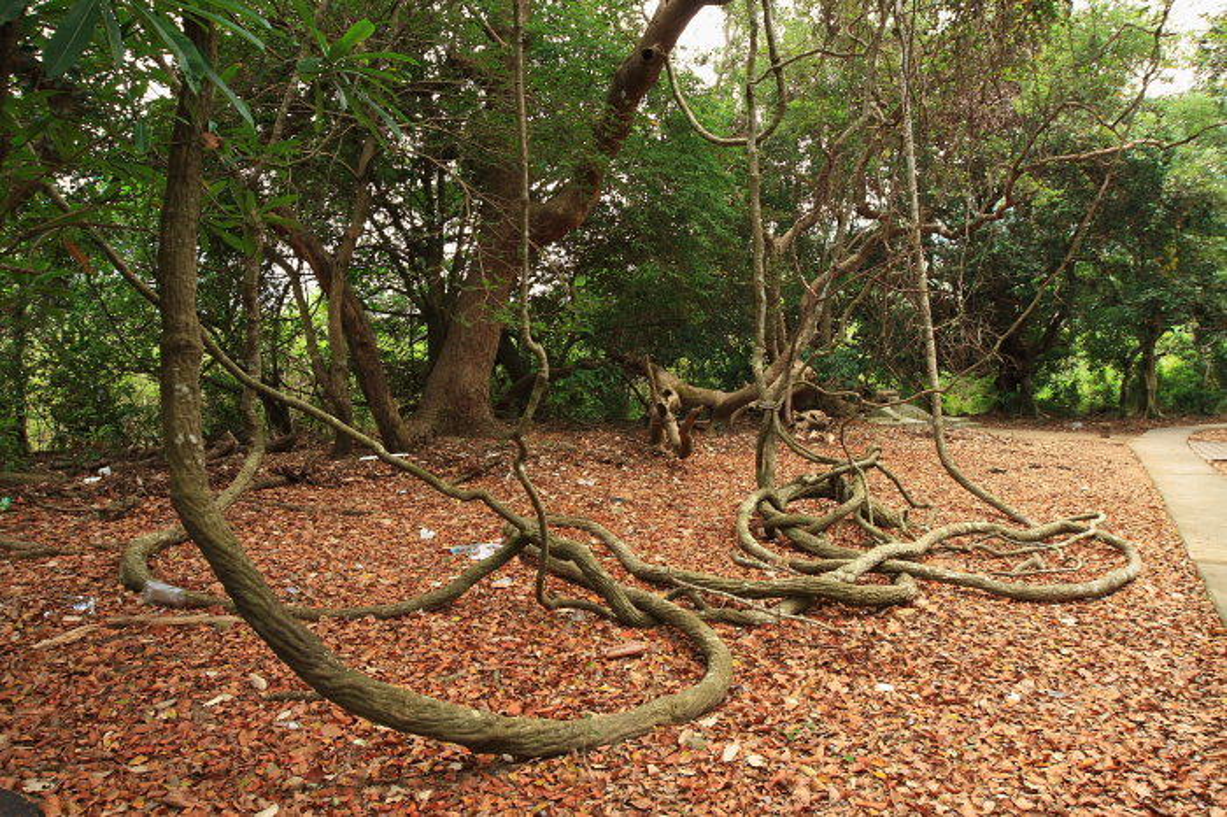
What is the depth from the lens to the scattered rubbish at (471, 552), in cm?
434.6
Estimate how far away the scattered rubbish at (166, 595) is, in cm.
322.3
